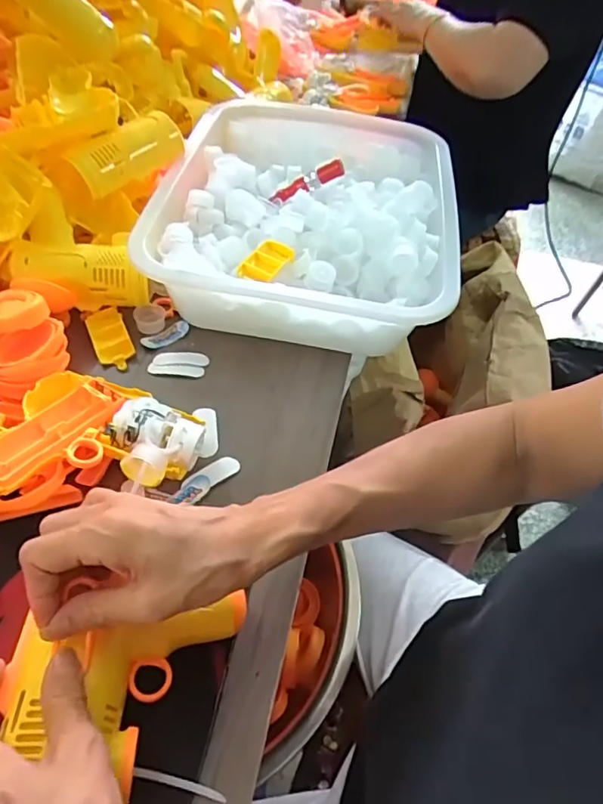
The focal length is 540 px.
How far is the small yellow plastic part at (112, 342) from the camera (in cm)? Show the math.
Edge pixels: (99, 309), (124, 370)
Real span ~ 6.2 cm
Apparent span = sqrt((124 - 99)**2 + (370 - 309)**2) = 66 px
Distance from the camera = focal length * real span / apparent span = 540 * 6.2 / 66 = 50.7 cm
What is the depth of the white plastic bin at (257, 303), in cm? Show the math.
Edge pixels: (128, 240), (460, 240)
Real span ~ 37.5 cm
Apparent span = 460 - 128 = 332 px
Distance from the camera = focal length * real span / apparent span = 540 * 37.5 / 332 = 61.0 cm
